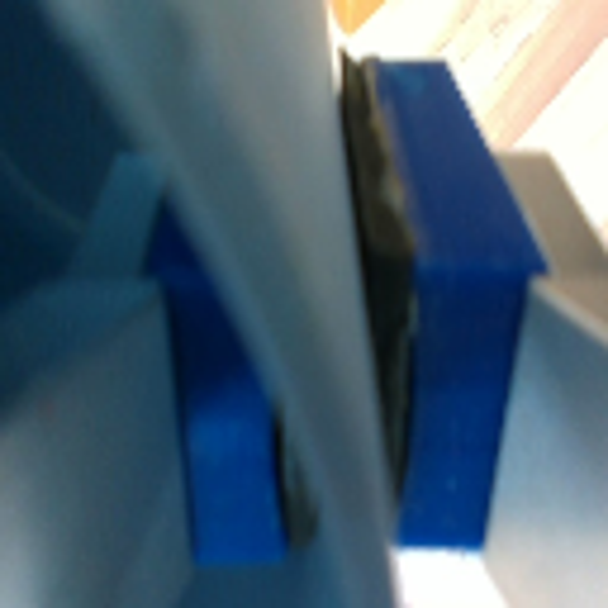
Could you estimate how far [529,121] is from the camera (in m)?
0.380

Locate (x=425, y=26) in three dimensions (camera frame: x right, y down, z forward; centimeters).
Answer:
(7.2, -12.4, 35.4)

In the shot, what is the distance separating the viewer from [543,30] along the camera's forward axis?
0.364 metres

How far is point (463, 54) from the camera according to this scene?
362 mm

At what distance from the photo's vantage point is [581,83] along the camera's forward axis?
1.235 feet

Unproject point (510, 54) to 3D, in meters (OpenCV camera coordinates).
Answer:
(0.127, -0.115, 0.365)

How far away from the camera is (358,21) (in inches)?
13.25

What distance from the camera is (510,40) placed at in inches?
14.29

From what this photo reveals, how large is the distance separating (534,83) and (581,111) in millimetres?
37

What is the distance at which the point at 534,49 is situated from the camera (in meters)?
0.366

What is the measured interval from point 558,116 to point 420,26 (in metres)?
0.104

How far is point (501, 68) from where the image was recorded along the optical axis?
1.205 ft

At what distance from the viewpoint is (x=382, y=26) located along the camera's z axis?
1.139 ft

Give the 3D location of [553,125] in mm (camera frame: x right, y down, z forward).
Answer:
(161, -86, 383)
